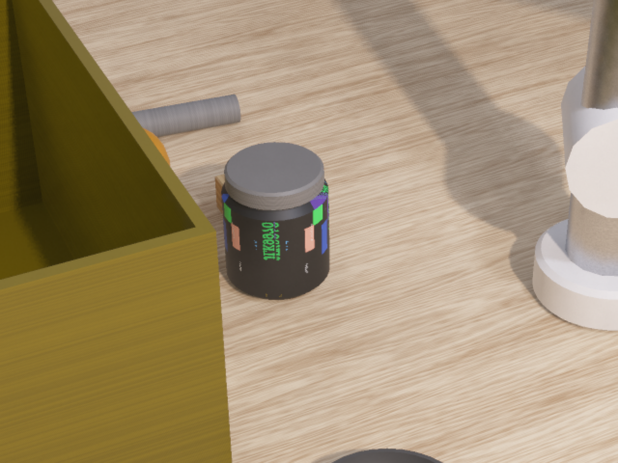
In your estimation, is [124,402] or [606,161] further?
[606,161]

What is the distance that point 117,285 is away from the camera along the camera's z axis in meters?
0.734

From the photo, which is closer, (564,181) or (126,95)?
(564,181)

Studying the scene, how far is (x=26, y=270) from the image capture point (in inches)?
42.66

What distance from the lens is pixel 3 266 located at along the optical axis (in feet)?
3.570

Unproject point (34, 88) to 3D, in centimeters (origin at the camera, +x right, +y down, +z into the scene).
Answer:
(-20.2, -10.5, 106.5)

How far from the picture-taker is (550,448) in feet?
3.023

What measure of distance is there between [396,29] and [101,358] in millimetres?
720

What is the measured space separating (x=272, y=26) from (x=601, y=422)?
2.008 ft

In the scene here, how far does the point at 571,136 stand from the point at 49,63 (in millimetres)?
355

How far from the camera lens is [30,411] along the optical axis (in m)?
0.754

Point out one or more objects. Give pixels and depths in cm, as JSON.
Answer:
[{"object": "jar", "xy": [276, 220], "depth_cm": 100.5}]

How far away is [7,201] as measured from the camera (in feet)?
3.753

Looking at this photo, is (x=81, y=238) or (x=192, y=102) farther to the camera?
(x=192, y=102)

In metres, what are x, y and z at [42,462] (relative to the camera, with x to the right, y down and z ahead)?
(-0.143, 0.124, 0.775)

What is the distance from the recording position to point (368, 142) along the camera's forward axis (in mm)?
1229

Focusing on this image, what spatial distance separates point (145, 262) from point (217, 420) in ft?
0.409

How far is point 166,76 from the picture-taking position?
133.0 centimetres
